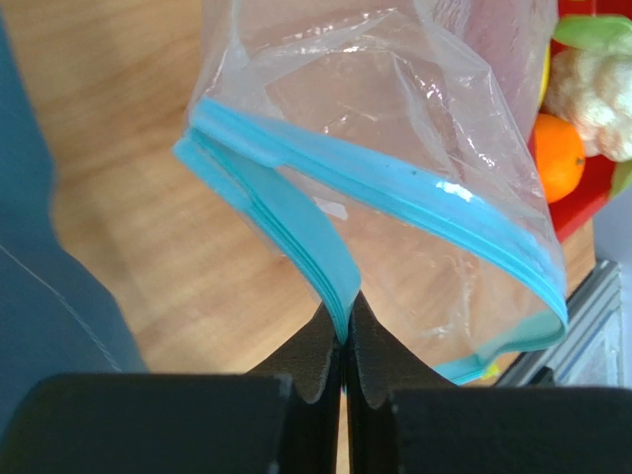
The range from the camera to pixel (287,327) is 30.1 cm.
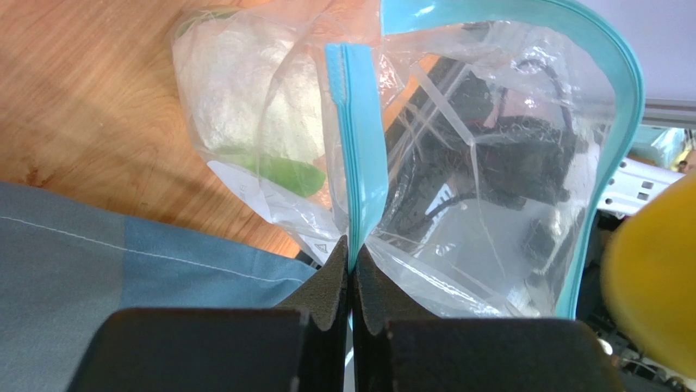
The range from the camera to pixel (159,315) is 3.4 cm.
